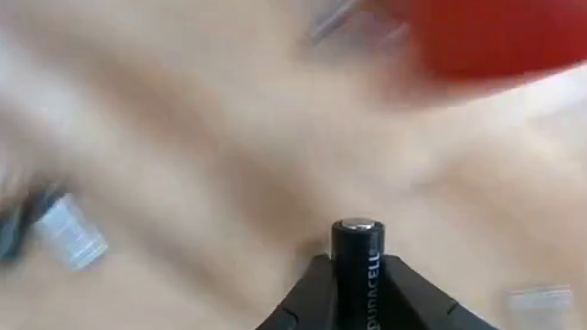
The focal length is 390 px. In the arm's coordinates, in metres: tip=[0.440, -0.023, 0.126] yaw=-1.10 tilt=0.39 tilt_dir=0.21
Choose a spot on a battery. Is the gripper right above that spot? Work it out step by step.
Battery: at (357, 309)
Going straight down, the gripper lands at: (358, 273)
Offset right in the image: about -0.003 m
Offset up in the image: about -0.006 m
Image right, in the arm's axes = (cos(yaw), sin(yaw)) = (cos(-1.10), sin(-1.10)) = (0.454, -0.891)
Image up, in the arm's axes = (-sin(yaw), cos(yaw)) = (0.891, 0.454)
Move = offset right * image right + offset up * image up = -0.003 * (0.454, -0.891) + (-0.006) * (0.891, 0.454) = (-0.007, 0.000) m
New position = tip + move = (0.440, -0.023) + (-0.007, 0.000) = (0.433, -0.023) m
Distance to move = sqrt((-0.007)^2 + 0.000^2) = 0.007 m
Lined up (within 0.02 m)? 0.007 < 0.02, so yes
